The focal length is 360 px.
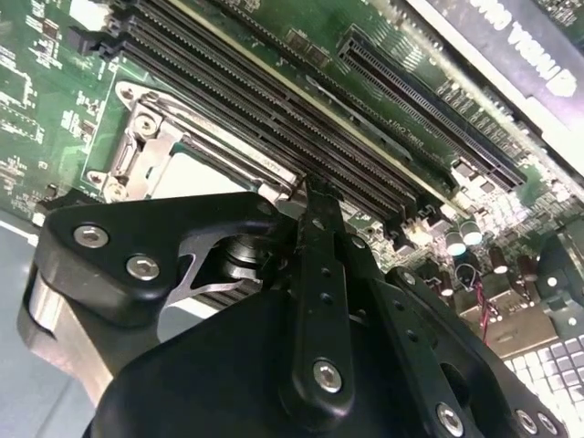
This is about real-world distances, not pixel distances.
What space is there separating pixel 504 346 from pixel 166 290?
17.8 cm

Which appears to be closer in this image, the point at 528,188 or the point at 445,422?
the point at 445,422

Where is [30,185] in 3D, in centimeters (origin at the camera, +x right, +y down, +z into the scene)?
(-13.8, -1.7, 19.0)

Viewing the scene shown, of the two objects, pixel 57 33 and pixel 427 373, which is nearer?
pixel 427 373

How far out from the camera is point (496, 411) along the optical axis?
78mm

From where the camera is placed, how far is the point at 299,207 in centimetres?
13.3

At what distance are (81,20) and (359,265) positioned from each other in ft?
0.379

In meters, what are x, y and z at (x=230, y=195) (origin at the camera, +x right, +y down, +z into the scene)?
(-0.018, -0.006, 0.107)

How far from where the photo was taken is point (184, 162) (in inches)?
6.21

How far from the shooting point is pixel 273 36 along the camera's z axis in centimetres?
12.5

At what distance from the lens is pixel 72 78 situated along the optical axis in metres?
0.146

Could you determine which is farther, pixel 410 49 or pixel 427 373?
pixel 410 49

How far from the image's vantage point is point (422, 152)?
0.148 metres

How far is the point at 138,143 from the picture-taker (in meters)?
0.157

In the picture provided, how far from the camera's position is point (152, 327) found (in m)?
0.071

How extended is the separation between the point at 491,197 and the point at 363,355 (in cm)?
11.4

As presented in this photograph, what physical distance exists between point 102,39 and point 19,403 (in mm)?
164

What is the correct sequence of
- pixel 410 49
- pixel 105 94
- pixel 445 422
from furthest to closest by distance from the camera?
pixel 105 94 → pixel 410 49 → pixel 445 422

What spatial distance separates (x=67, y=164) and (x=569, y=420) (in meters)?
0.250

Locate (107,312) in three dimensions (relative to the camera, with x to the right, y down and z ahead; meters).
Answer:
(-0.034, 0.018, 0.067)

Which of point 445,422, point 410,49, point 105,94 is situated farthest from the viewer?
point 105,94

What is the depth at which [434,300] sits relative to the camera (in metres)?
0.111

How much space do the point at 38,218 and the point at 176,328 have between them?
3.98 inches
